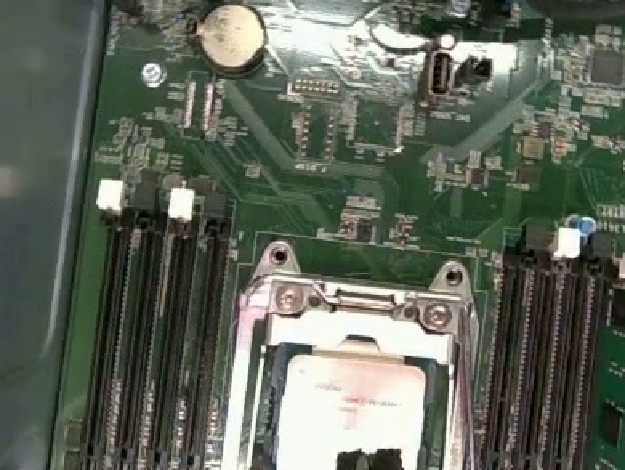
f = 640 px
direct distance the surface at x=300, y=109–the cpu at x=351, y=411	9.5 centimeters
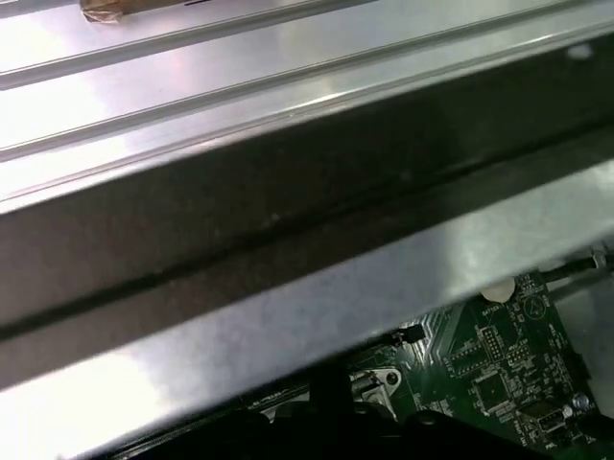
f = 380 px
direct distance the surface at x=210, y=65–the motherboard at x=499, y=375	22.2 centimeters
